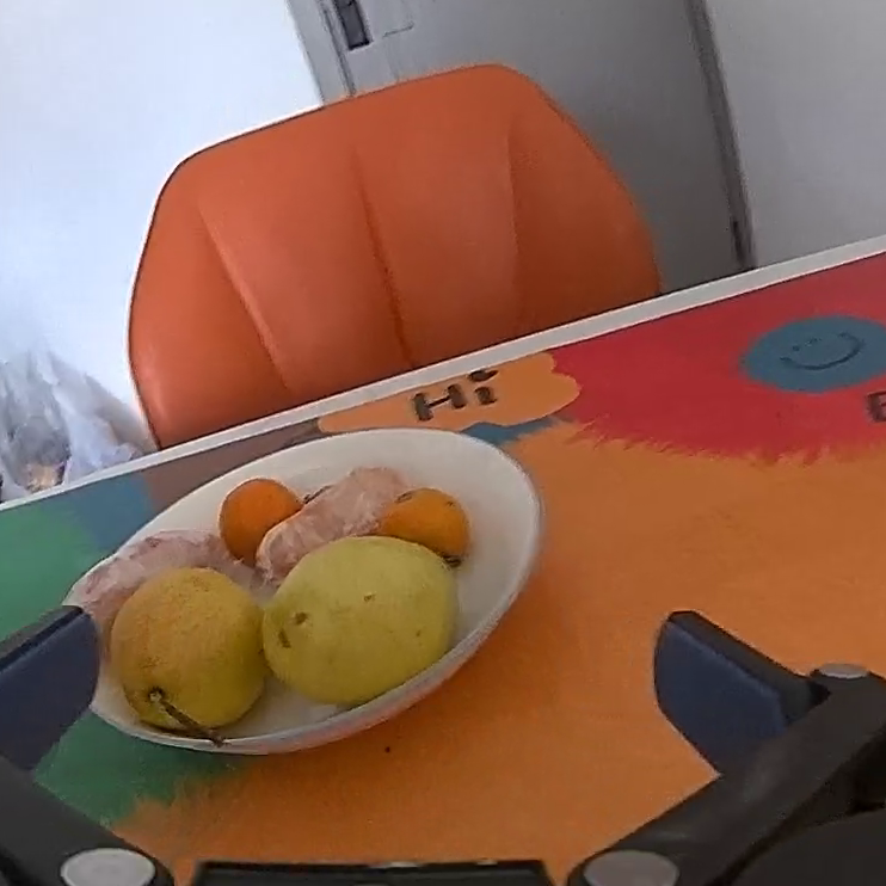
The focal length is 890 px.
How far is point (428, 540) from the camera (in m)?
0.356
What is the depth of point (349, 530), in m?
0.386
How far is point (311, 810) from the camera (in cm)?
28.5
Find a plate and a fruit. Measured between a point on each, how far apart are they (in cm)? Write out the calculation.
Plate: at (496, 491), depth ≈ 37.1 cm
Fruit: at (362, 615), depth ≈ 28.1 cm
Gap across the image ≈ 6.3 cm
Depth gap = 37.1 - 28.1 = 9.0 cm
Total distance = sqrt(gap across the image^2 + depth gap^2) = sqrt(6.3^2 + 9.0^2) = 11.0 cm
